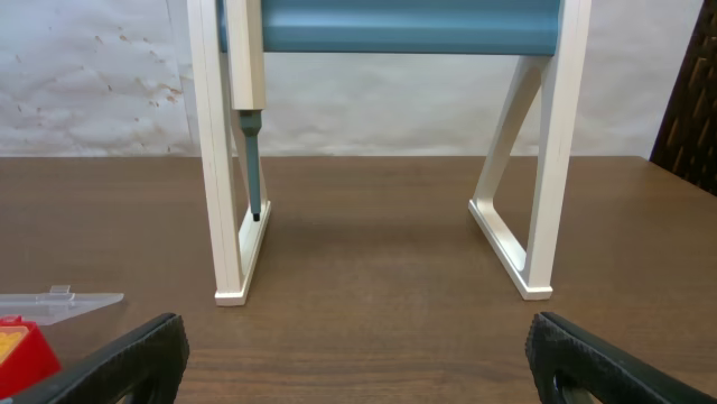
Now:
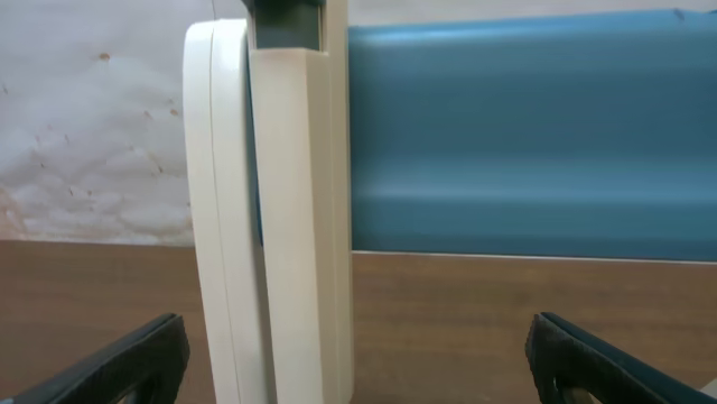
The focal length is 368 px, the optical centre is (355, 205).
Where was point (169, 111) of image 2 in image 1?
[119, 36]
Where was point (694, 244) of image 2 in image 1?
[398, 45]
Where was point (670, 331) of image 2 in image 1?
[476, 186]
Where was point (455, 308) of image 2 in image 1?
[347, 181]
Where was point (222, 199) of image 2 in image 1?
[205, 24]
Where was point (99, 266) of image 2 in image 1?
[54, 170]
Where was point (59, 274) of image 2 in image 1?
[17, 175]
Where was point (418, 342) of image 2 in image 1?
[320, 197]
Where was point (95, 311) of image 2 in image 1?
[62, 194]
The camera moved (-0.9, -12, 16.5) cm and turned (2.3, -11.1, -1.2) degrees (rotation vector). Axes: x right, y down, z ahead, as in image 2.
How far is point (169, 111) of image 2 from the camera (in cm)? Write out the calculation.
Same point in image 1: (119, 36)
Lens distortion: small
With the camera's turn undone = (119, 36) rotated by (-2.3, 11.1, 1.2) degrees = (215, 65)
Parallax in x = 215 - 169 = 46 px
Pixels from centre = 215 - 355 = -140 px
Depth = (focal length * move right - pixels from centre * move ahead) / parallax = (368 * (-0.9) - (-140) * 16.5) / 46 = (-331.2 - (-2310)) / 46 = 1978.8 / 46 = 43.0 cm
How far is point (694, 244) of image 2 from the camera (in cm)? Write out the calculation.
Same point in image 1: (398, 45)
Lens distortion: small
With the camera's turn undone = (398, 45) rotated by (-2.3, 11.1, 1.2) degrees = (475, 58)
Parallax in x = 475 - 694 = -219 px
Pixels from centre = 475 - 355 = 120 px
Depth = (focal length * move right - pixels from centre * move ahead) / parallax = (368 * (-0.9) - 120 * 16.5) / (-219) = (-331.2 - 1980) / (-219) = -2311.2 / (-219) = 10.6 cm
